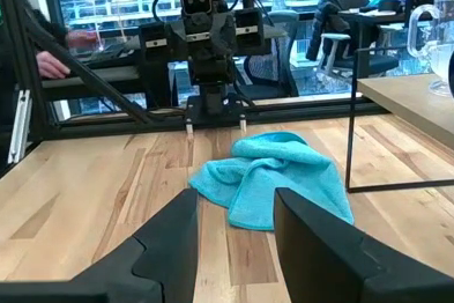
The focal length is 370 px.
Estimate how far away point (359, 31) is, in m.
2.721
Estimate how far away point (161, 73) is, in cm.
109.2
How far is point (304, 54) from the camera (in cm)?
364.3
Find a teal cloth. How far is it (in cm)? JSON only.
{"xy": [275, 162], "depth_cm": 51.8}
